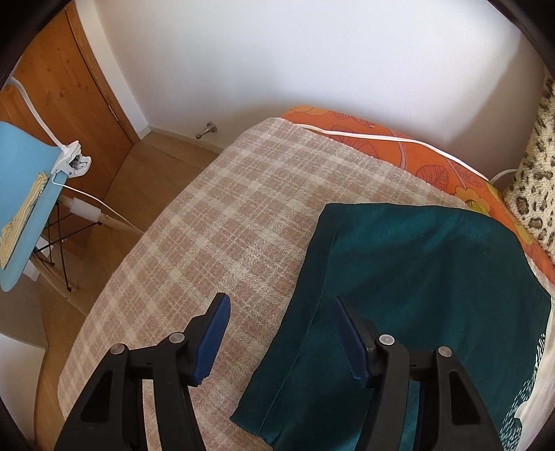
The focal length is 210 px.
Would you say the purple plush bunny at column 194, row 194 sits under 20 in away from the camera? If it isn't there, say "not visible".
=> not visible
Let me know the depth of pixel column 335, row 144. In inches, please.
=> approx. 8.8 in
Can you tell me which is farther away, pixel column 100, row 278 or pixel column 252, row 236?
=> pixel column 100, row 278
Which is nearest the camera out of the orange sheet at column 398, row 152 and pixel column 272, row 399? If it isn't there, say "not visible".
=> pixel column 272, row 399
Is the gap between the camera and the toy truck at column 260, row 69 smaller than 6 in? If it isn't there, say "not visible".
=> not visible
